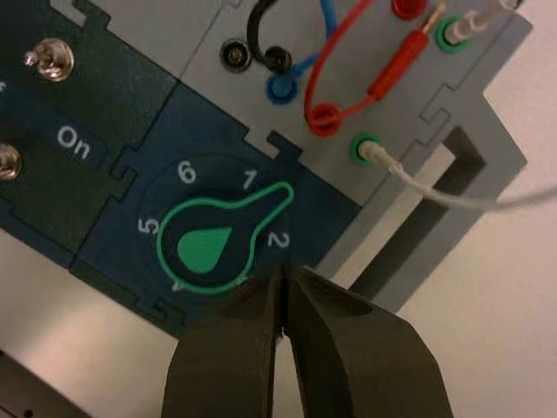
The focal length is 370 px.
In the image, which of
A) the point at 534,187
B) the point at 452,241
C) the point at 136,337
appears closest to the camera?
the point at 452,241

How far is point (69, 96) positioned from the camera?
0.524ft

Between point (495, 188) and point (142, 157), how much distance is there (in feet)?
0.53

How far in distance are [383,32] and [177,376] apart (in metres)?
0.15

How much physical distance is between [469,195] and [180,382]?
152 millimetres

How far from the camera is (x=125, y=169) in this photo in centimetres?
16.8

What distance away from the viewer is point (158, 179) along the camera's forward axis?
6.65 inches

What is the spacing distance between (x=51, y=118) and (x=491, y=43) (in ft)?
0.63

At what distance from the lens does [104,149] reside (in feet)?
0.54

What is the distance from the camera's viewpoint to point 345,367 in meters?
0.07

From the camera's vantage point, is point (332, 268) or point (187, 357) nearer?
point (187, 357)

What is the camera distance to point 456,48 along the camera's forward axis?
0.15 m

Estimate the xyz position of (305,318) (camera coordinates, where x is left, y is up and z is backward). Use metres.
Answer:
(-0.007, -0.030, -0.101)

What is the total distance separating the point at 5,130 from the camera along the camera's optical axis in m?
0.16

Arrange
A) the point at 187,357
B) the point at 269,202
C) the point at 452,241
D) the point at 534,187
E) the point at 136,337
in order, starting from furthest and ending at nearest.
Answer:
the point at 136,337
the point at 534,187
the point at 452,241
the point at 269,202
the point at 187,357

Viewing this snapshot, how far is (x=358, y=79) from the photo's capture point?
0.521 feet

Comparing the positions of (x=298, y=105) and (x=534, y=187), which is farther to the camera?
(x=534, y=187)

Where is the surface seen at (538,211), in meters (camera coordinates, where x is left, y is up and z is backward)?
(-0.175, -0.001, -0.256)

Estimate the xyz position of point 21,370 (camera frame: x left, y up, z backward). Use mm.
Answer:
(302, -190, -418)

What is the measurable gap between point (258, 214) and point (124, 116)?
0.07 m

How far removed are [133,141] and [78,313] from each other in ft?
0.60

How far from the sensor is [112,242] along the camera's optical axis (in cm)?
17.6
